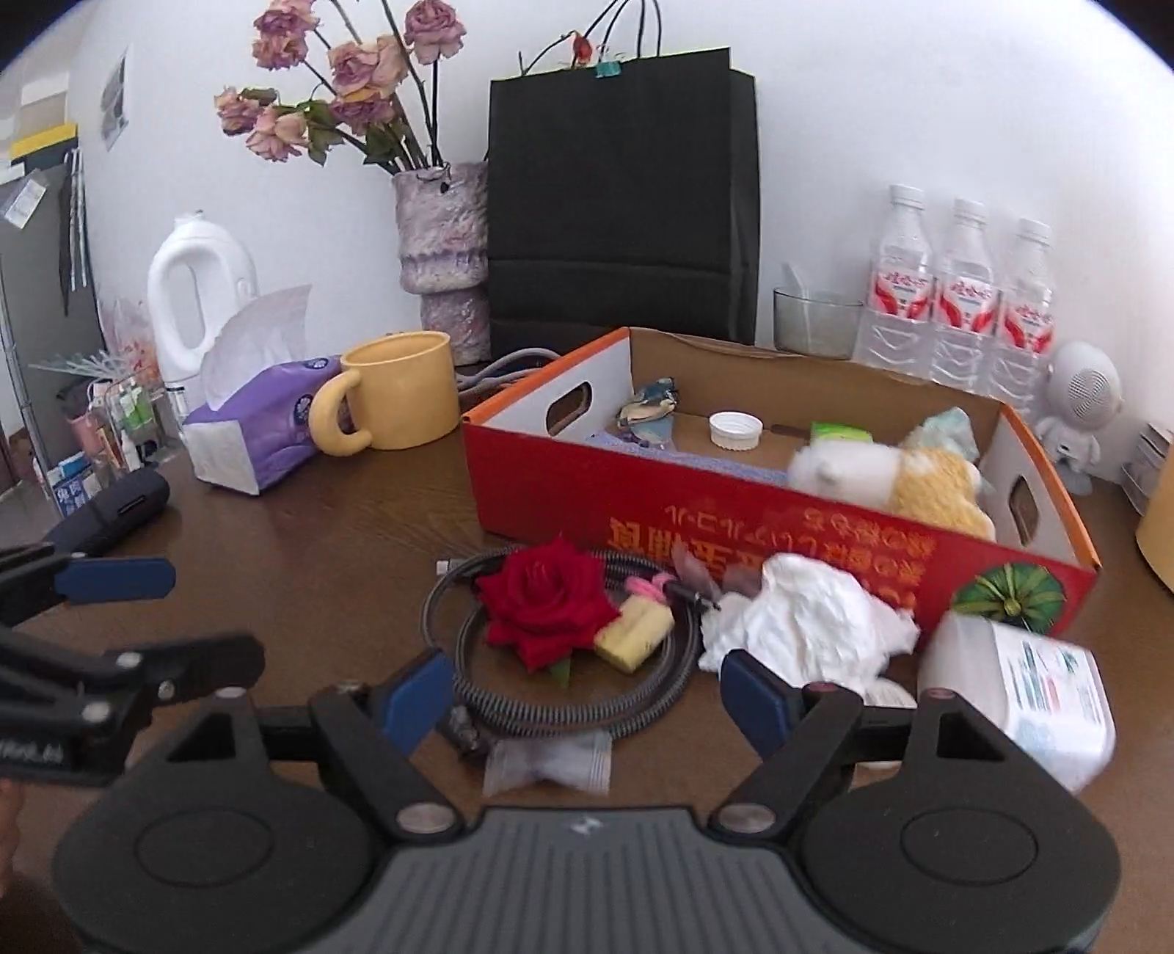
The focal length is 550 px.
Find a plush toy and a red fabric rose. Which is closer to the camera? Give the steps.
Plush toy: at (927, 485), depth ≈ 25.3 cm
Red fabric rose: at (548, 604), depth ≈ 22.2 cm
Compare the depths: 22.2 < 25.3
Answer: red fabric rose
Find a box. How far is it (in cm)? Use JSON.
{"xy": [540, 485], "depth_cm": 27.9}
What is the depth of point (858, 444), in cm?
29.5
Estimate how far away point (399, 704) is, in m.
0.10
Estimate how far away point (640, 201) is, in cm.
40.7
